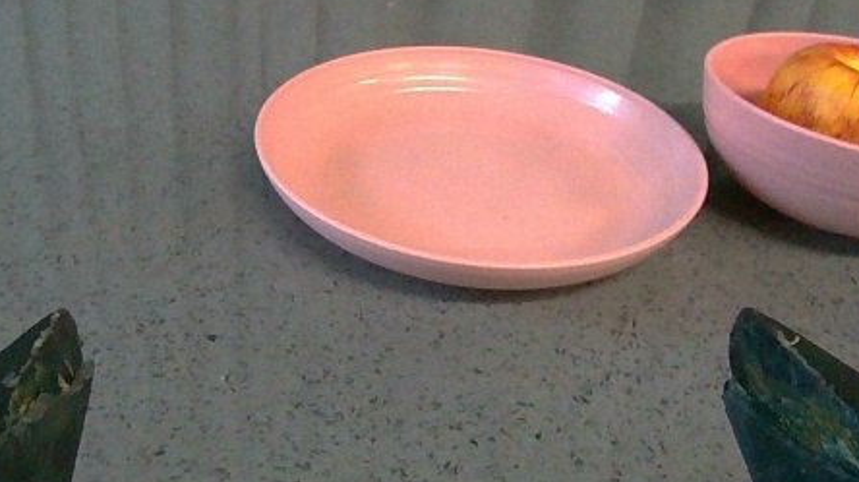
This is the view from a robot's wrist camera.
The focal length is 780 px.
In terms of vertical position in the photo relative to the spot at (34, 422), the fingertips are further up.
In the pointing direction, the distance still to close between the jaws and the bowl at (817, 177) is 170 millimetres.
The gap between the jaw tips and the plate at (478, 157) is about 274 millimetres.
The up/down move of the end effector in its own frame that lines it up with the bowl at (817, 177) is 82 millimetres down.
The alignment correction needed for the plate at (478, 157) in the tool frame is 66 millimetres to the right and 114 millimetres down.
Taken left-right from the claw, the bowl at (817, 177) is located 179 millimetres to the right.
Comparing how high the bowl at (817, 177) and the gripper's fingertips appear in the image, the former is higher.
